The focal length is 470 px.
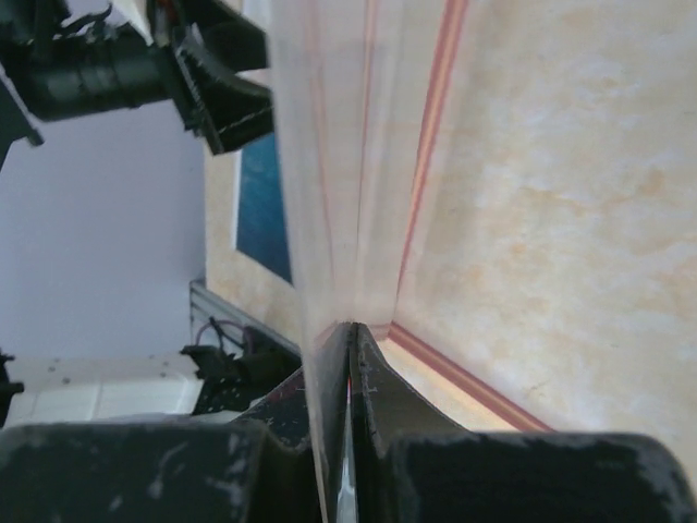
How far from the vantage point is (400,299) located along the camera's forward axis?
0.502 metres

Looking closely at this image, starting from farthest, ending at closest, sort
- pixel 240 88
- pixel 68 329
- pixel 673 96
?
pixel 68 329
pixel 240 88
pixel 673 96

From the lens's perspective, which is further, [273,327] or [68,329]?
[68,329]

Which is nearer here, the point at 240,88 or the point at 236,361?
the point at 240,88

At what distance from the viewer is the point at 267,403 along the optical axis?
83 millimetres

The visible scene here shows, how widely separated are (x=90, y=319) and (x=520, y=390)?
2.322ft

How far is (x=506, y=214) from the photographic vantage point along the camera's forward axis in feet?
1.297

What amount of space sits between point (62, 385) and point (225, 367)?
0.189 meters

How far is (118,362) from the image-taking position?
0.537 meters

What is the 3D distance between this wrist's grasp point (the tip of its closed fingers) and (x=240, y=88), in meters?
0.263

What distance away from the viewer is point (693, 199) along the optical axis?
0.294 metres

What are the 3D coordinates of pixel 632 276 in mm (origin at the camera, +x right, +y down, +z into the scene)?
(202, 10, 327)

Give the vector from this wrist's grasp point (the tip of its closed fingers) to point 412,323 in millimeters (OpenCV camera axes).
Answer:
(67, 43, 343)

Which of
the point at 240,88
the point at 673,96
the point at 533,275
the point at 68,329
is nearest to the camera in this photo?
the point at 673,96

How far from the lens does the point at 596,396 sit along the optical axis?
0.357 metres

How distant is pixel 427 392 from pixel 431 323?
0.076 meters

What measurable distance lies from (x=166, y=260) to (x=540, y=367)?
69.2cm

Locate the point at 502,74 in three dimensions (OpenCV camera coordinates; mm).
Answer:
(126, -153, 381)

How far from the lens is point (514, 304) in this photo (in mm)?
400

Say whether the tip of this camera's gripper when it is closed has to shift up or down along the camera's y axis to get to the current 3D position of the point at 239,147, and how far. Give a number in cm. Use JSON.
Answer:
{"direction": "up", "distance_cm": 11.4}

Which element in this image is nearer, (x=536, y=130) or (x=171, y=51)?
(x=171, y=51)

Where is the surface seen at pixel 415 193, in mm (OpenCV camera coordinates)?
(67, -67, 465)

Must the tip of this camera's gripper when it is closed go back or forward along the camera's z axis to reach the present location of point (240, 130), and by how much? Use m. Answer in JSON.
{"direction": "forward", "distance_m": 0.225}

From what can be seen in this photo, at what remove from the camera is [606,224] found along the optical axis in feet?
1.101

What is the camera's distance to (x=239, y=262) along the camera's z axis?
75.6cm

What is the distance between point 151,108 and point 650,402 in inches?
30.81

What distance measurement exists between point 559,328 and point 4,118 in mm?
436
